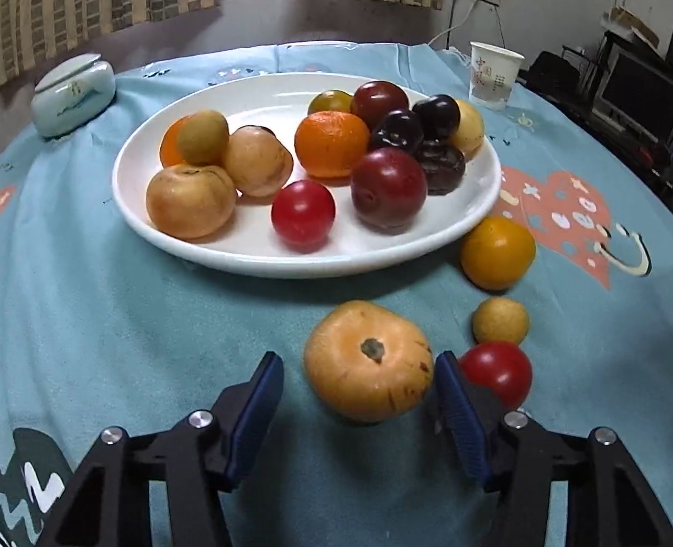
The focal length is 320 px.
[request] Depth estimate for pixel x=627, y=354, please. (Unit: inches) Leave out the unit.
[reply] 5.0
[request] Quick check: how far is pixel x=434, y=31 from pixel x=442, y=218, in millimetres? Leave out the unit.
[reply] 1106
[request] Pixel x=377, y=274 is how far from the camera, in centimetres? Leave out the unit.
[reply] 15.6
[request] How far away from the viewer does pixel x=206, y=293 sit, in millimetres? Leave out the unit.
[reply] 143
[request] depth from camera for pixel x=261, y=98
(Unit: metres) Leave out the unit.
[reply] 0.262
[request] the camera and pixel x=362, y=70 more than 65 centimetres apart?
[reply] No
